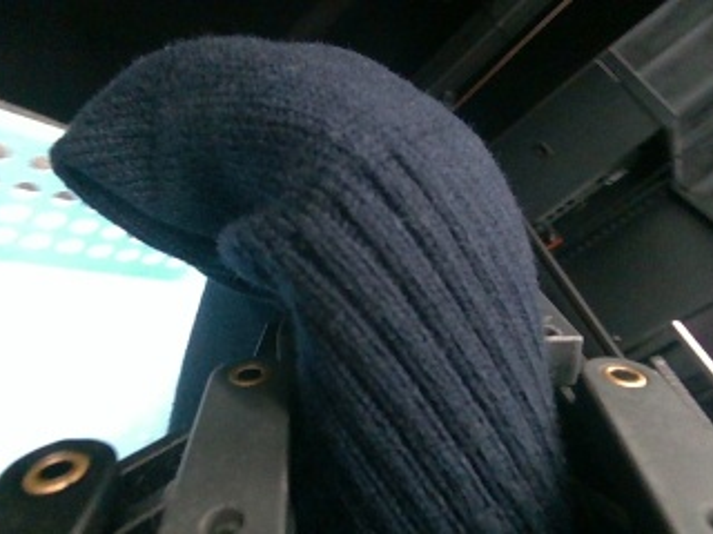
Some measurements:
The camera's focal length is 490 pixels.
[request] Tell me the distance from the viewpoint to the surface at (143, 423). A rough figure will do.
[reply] approx. 9in
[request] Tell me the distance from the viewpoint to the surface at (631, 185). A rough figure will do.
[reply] approx. 66in
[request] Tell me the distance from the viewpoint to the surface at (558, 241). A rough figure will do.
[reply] approx. 71in
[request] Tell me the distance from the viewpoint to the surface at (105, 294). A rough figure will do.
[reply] approx. 10in
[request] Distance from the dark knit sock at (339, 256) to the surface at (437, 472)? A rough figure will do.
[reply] approx. 1in
